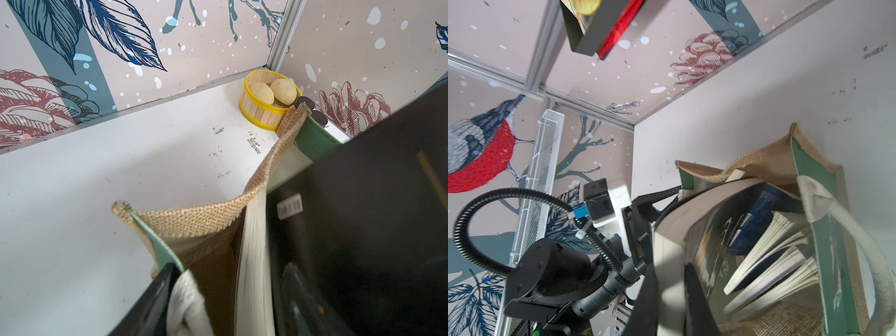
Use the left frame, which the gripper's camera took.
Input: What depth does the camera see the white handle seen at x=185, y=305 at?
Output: 7.6 centimeters
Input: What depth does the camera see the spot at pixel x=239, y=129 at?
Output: 48.3 centimeters
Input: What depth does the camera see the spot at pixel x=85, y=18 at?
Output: 32.7 centimeters
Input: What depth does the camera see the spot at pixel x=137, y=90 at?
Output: 46.6 centimeters
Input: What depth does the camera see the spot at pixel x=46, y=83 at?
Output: 35.2 centimeters
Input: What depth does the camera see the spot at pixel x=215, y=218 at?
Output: 10.9 centimeters
